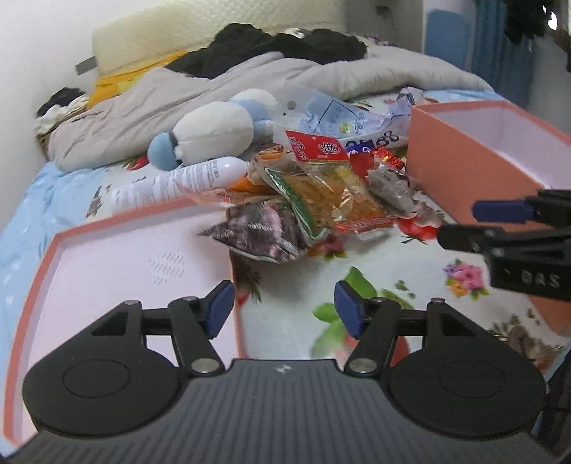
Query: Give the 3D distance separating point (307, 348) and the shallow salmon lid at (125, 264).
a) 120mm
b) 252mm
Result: b
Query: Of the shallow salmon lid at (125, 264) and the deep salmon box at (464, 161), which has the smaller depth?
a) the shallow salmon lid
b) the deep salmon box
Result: b
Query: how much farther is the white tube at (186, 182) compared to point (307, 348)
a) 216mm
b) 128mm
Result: b
